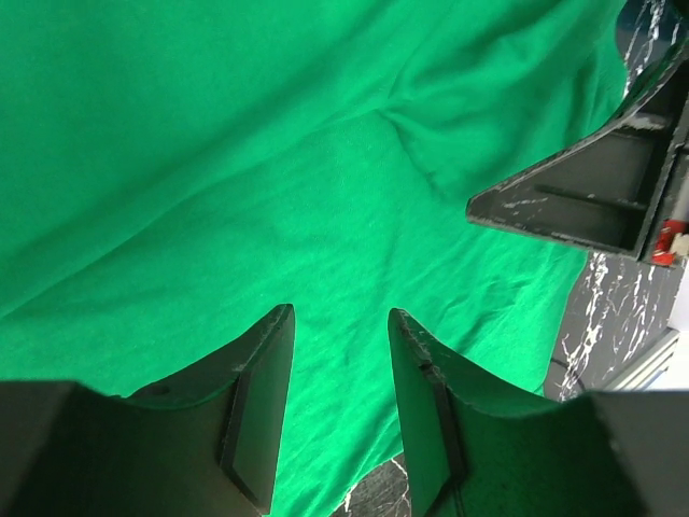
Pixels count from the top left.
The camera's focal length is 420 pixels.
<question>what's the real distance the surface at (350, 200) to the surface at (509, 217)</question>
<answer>0.082 m</answer>
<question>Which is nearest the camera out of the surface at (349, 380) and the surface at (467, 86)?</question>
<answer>the surface at (467, 86)</answer>
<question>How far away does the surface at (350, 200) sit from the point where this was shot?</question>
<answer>0.211 m</answer>
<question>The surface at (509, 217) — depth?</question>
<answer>0.214 m</answer>
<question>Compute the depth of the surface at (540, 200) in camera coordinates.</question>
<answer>0.208 m</answer>
